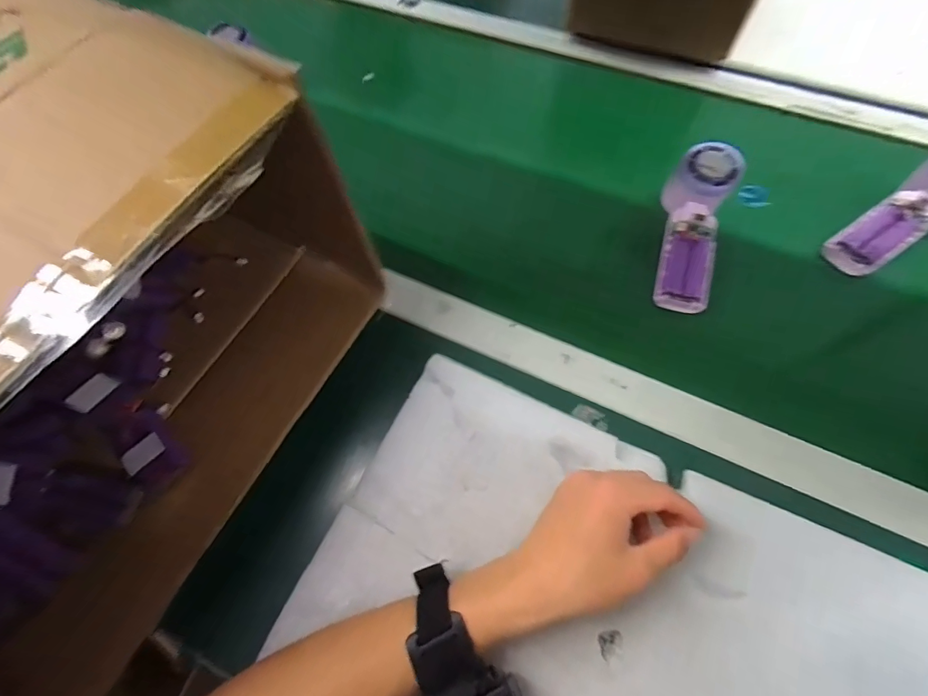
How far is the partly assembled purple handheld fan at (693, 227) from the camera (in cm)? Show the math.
Edges: (714, 141), (668, 310)
Actual size ≈ 17.2 cm
Size in pixels = √((714 - 668)² + (310 - 141)²) = 175 px
Focal length ≈ 410 px
Depth = focal length × actual size / size in pixels = 410 × 17.2 / 175 = 40.3 cm
